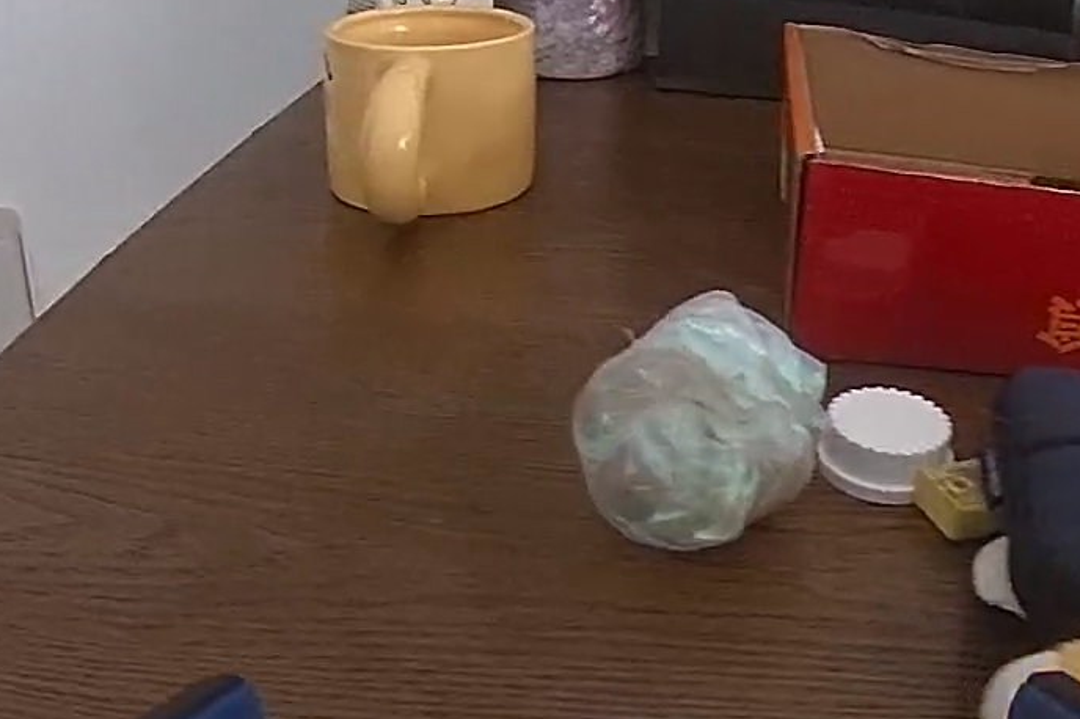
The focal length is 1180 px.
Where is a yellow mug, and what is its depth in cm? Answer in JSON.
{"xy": [429, 94], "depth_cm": 47.1}
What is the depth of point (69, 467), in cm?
32.2
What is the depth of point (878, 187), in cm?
36.3
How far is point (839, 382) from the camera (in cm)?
38.6
